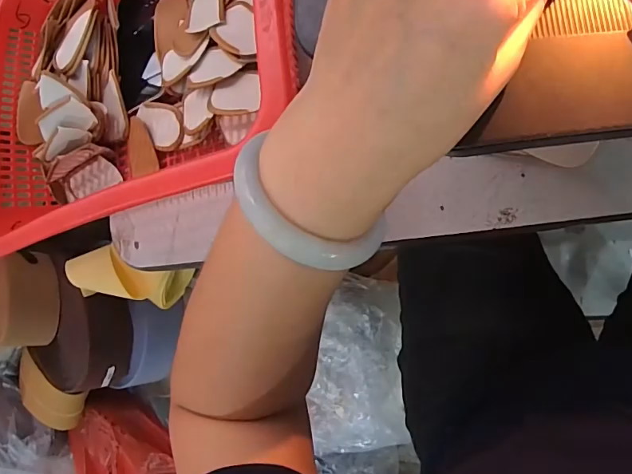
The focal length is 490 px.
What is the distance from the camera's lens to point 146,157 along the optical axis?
1.555 ft

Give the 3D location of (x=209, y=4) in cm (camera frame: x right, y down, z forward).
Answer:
(-10.9, -19.8, 40.2)

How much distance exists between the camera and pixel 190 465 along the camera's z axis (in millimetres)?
255

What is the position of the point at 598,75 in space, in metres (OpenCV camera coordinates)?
(0.107, -0.064, 0.161)

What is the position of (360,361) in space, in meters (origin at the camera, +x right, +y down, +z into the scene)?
(0.068, 0.209, 0.813)

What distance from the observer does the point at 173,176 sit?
0.32m

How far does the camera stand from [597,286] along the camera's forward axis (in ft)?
3.15

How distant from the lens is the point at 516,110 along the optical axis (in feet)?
0.58

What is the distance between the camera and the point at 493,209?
35.2cm

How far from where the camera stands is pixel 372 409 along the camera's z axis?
2.744 feet

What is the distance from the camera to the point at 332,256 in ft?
0.62

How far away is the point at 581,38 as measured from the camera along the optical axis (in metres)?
0.16
